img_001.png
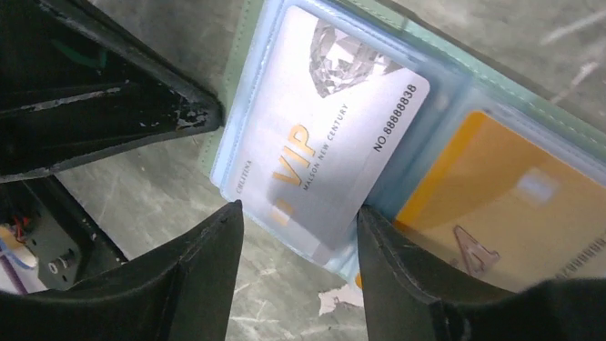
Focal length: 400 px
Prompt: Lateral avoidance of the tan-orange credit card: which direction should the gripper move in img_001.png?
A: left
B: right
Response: A

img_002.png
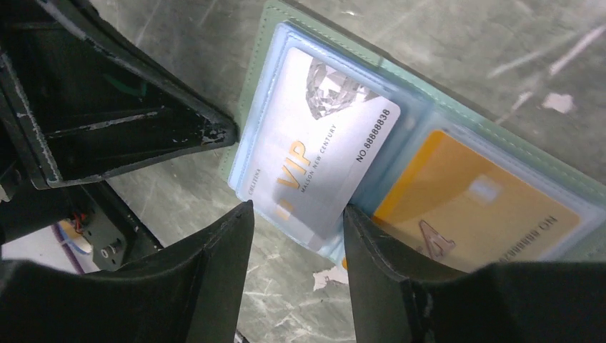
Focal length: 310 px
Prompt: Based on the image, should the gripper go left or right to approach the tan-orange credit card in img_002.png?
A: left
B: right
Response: B

